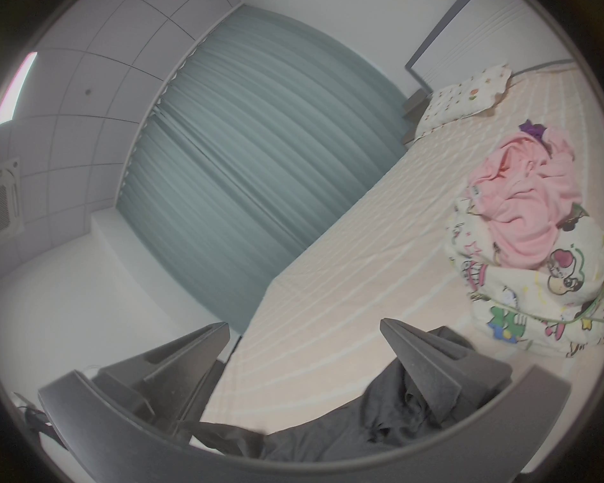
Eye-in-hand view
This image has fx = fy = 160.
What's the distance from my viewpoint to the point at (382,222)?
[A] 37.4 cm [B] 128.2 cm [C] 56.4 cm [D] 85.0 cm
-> [C]
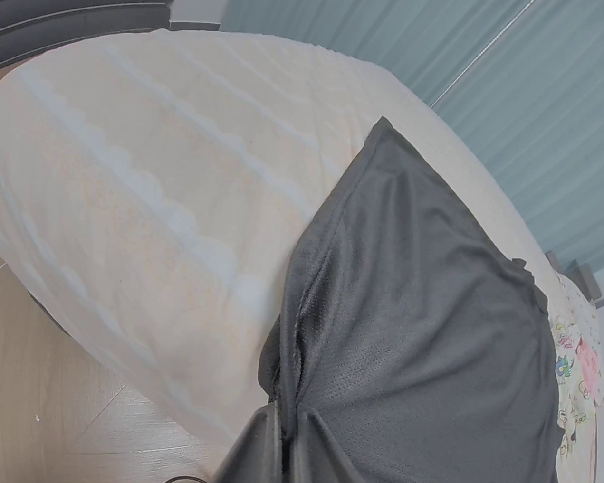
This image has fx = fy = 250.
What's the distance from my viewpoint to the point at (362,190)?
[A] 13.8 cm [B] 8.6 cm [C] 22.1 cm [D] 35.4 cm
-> [C]
